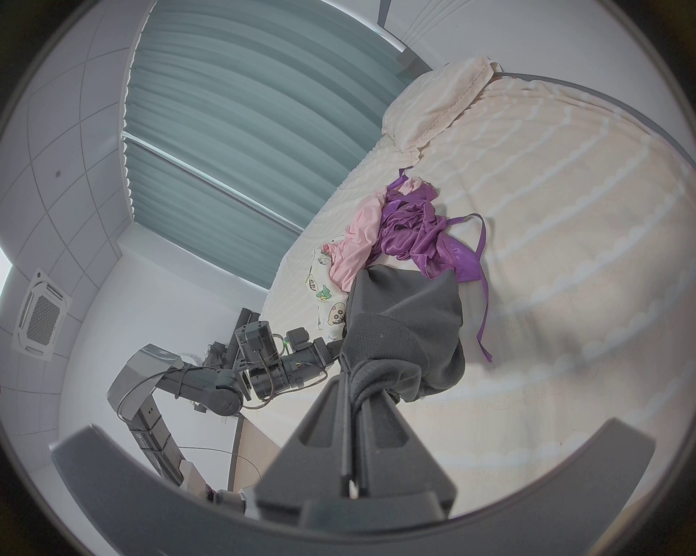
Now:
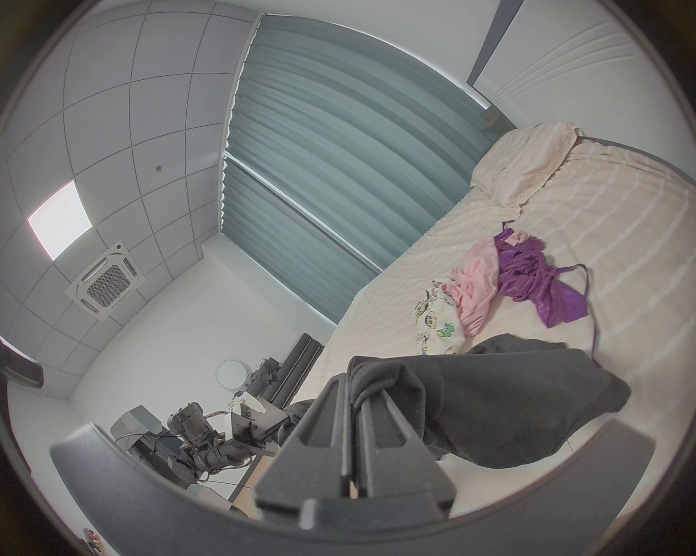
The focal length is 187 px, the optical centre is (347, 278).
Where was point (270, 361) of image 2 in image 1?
[216, 345]
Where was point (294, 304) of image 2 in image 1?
[226, 281]
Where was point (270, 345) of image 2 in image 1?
[213, 329]
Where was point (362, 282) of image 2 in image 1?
[287, 245]
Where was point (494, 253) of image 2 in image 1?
[376, 205]
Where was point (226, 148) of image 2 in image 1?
[124, 128]
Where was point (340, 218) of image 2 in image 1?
[251, 181]
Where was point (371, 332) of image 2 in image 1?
[289, 300]
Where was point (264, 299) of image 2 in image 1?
[193, 283]
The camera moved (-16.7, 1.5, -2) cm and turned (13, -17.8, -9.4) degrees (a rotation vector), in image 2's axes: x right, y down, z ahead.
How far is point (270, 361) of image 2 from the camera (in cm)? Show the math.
In image 1: (216, 345)
Lens distortion: too large to triangulate
Depth ≈ 246.5 cm
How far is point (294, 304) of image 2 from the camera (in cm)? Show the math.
In image 1: (226, 281)
Lens distortion: too large to triangulate
Depth ≈ 312.3 cm
